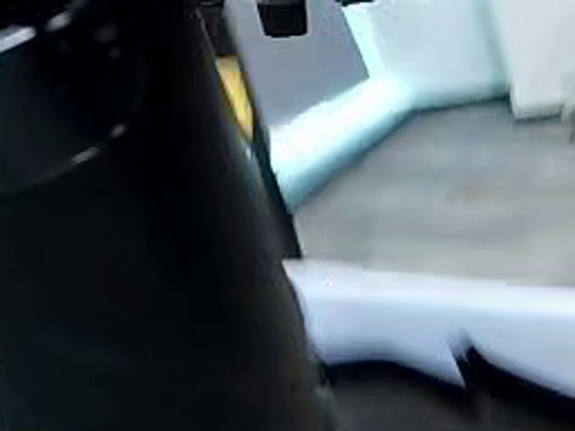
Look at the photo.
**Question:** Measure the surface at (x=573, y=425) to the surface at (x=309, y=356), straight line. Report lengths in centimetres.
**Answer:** Estimated: 30 centimetres.

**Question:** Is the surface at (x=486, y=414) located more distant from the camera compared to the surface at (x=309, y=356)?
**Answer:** Yes

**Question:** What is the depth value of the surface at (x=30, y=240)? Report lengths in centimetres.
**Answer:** That's 6 centimetres.

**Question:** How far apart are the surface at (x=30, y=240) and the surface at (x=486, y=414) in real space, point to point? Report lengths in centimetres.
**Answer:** Close to 36 centimetres.

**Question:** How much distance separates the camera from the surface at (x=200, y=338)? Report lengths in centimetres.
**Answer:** 7 centimetres or so.

